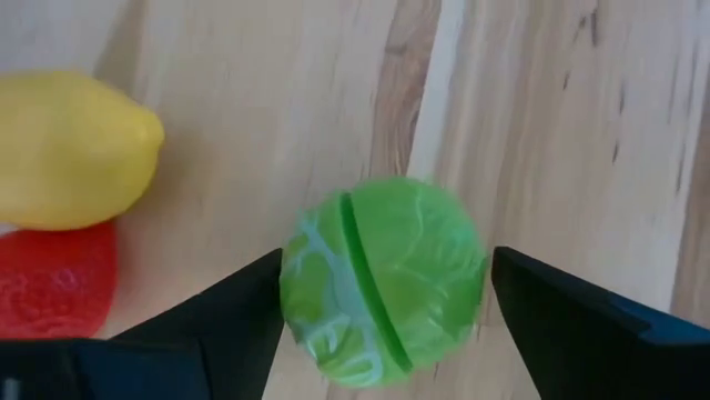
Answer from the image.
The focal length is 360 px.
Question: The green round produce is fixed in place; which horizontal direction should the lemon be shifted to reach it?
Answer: right

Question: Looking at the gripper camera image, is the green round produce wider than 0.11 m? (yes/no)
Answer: no

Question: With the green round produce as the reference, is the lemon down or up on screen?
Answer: up

